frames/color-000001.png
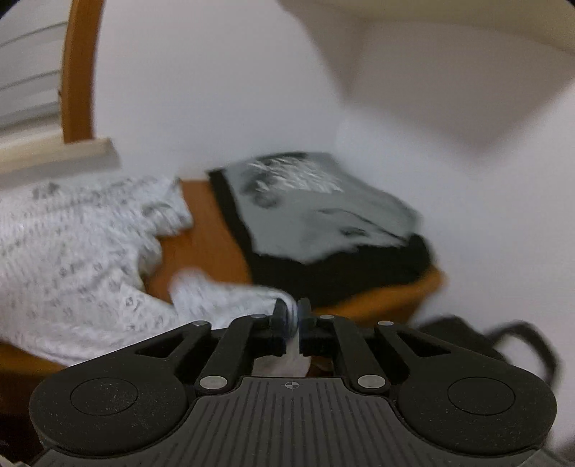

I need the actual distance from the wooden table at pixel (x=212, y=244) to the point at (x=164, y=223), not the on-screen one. approx. 8.3 centimeters
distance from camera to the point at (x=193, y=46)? approx. 39.7 centimeters
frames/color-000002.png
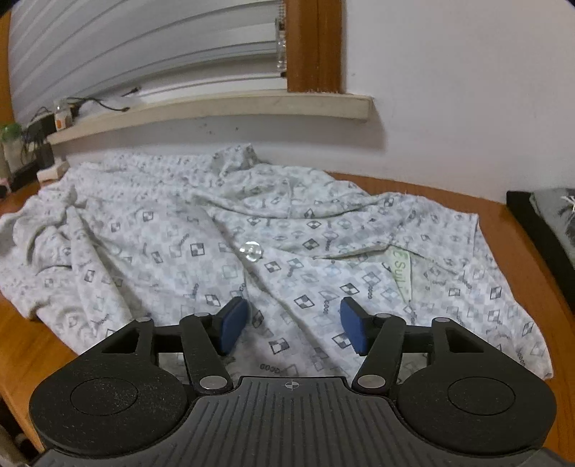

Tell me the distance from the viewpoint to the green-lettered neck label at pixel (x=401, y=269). approx. 18.9 centimeters
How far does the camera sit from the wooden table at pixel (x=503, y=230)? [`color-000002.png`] approx. 24.5 centimeters
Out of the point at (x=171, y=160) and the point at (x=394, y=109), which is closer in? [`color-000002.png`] the point at (x=394, y=109)
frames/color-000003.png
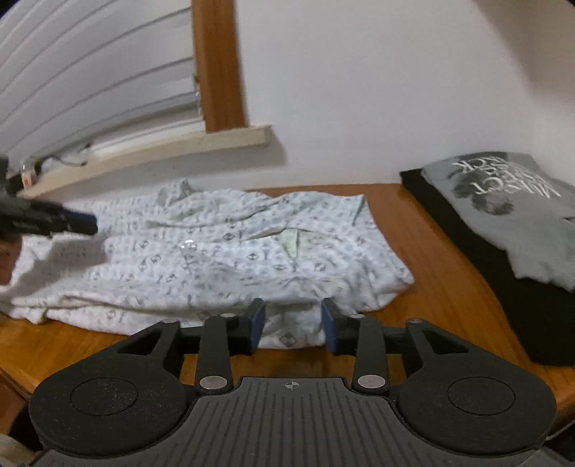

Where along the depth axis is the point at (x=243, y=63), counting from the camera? approx. 36.0 centimeters
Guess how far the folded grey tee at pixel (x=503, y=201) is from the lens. approx. 25.0 centimeters
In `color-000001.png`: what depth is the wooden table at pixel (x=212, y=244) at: approx. 39.2 centimeters
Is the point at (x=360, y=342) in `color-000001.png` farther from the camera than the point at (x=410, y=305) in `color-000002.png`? no
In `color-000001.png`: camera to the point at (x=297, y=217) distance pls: approx. 40.9 centimeters
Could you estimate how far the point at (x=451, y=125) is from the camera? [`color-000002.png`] approx. 27.8 centimeters
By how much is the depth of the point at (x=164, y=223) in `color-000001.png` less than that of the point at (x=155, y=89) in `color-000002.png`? 8.0 centimeters
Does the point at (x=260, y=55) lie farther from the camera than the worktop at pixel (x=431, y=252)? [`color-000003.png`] yes
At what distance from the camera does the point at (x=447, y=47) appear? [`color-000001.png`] approx. 33.7 centimeters
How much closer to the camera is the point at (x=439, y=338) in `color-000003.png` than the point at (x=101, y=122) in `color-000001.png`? 32.0 centimeters
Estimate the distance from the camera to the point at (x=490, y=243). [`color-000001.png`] approx. 35.4 centimeters
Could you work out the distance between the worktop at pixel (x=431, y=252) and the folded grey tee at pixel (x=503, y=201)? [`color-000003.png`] approx. 12.7 centimeters
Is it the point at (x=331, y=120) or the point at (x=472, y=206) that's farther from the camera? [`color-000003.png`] the point at (x=331, y=120)
